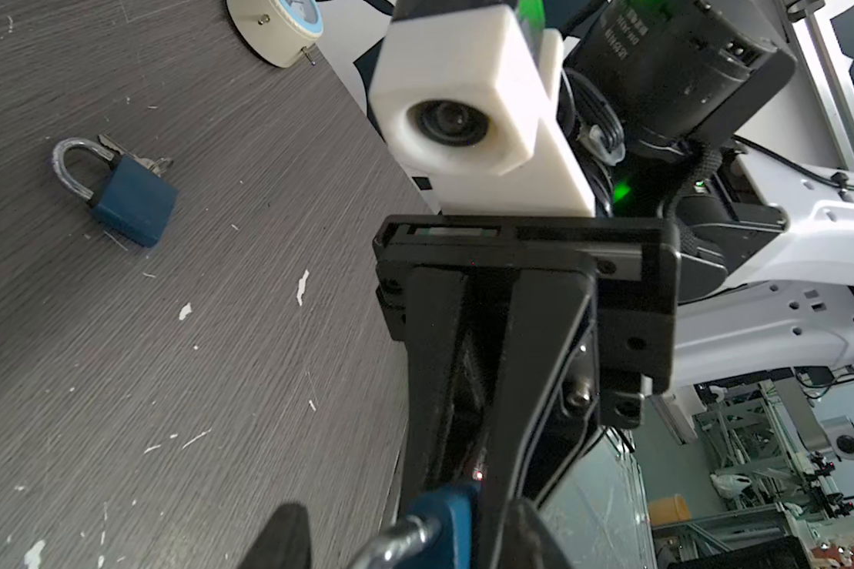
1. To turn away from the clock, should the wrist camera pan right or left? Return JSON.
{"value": "right"}
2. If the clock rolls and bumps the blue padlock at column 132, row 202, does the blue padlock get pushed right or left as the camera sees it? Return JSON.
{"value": "left"}
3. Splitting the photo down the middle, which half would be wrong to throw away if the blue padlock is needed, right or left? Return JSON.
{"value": "left"}
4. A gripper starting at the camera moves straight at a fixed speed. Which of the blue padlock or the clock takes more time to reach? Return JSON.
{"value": "the clock"}
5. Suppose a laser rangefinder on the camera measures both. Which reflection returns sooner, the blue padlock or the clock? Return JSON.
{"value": "the blue padlock"}
